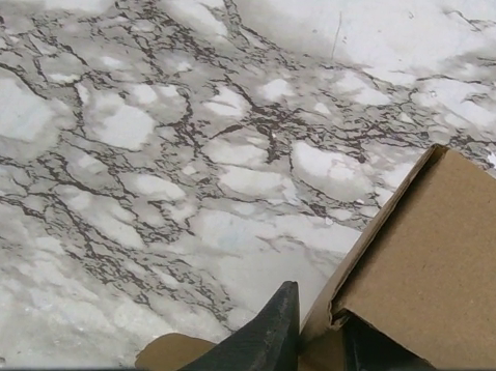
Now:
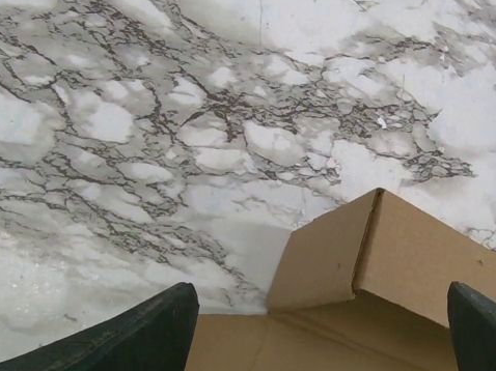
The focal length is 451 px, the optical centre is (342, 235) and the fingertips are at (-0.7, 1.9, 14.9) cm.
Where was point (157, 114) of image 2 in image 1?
[184, 123]
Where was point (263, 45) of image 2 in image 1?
[335, 59]
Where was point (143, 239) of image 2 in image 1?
[125, 269]
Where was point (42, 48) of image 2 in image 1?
[78, 48]
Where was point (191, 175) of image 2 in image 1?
[208, 197]
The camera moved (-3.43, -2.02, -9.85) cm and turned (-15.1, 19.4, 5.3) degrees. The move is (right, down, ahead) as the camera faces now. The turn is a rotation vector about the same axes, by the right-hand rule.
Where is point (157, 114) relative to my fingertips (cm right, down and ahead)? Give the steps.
Same point in image 1: (184, 123)
Lens distortion: small
With the camera's turn undone = (184, 123) rotated by (15.1, -19.4, -5.3) degrees = (-77, -31)
Parallax in x = -77 - 157 = -234 px
Pixels from centre = -77 - 342 = -419 px
Depth = (focal length · move right - pixels from centre · move ahead) / parallax = (451 · (-3.43) - (-419) · (-9.85)) / (-234) = (-1546.93 - 4127.15) / (-234) = -5674.08 / (-234) = 24.2 cm
Right of the camera ≈ -10.1 cm
Down from the camera ≈ -6.6 cm
Offset = (right, down, depth) - fingertips = (-10.1, -6.6, 24.2) - (-0.7, 1.9, 14.9) = (-9.4, -8.5, 9.3) cm
Between the fingers? no
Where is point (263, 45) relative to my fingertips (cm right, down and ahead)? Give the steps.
Same point in image 1: (335, 59)
Lens distortion: small
With the camera's turn undone = (335, 59) rotated by (15.1, -19.4, -5.3) degrees = (132, -111)
Parallax in y = -111 - 45 = -156 px
Pixels from centre = -111 - 235 = -346 px
Depth = (focal length · move down - pixels from centre · move ahead) / parallax = (451 · (-2.02) - (-346) · (-9.85)) / (-156) = (-911.02 - 3408.1) / (-156) = -4319.12 / (-156) = 27.7 cm
Right of the camera = (x - centre x) · depth / focal length = (263 - 342) · 27.7 / 451 = -4.9 cm
Down from the camera = (y - centre y) · depth / focal length = (45 - 235) · 27.7 / 451 = -11.7 cm
Offset = (right, down, depth) - fingertips = (-4.9, -11.7, 27.7) - (-0.7, 1.9, 14.9) = (-4.2, -13.6, 12.8) cm
Between the fingers? no
